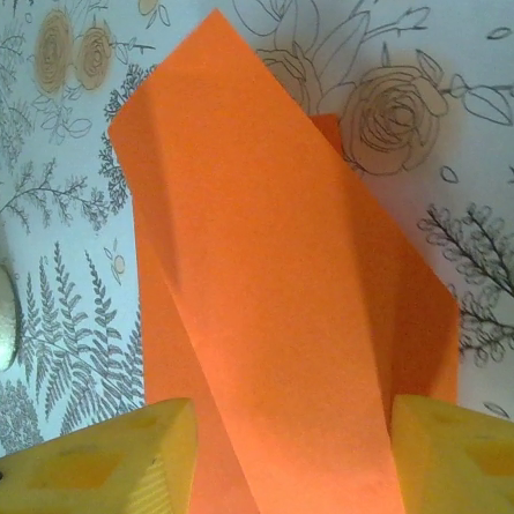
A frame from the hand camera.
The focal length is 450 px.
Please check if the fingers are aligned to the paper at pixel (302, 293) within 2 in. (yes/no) yes
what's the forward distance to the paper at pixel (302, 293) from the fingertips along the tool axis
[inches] 0.5 in
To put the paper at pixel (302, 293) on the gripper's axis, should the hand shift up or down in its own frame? up
